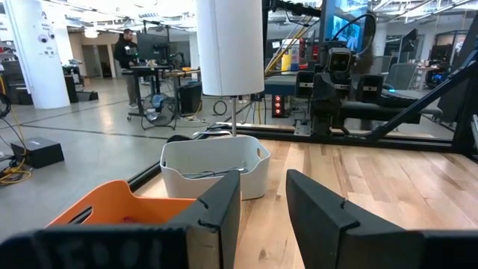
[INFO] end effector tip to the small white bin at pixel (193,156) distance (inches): 14
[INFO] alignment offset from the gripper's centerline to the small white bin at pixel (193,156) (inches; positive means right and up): -4, -5
